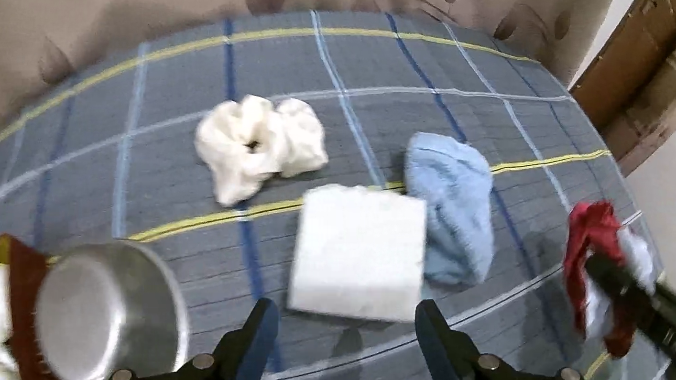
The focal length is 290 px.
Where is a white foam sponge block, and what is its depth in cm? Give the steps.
Pixel: (359, 252)
Endpoints: (296, 244), (423, 260)
Apparent size = √((423 - 296)² + (260 - 244)²) = 128 px
Actual size ≈ 7.0 cm
Depth = focal length · actual size / apparent size = 290 · 7.0 / 128 = 15.9 cm
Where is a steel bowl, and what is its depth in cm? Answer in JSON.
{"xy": [110, 303], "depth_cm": 13.9}
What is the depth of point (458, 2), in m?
0.338
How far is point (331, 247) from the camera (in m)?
0.157
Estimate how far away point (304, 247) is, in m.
0.159
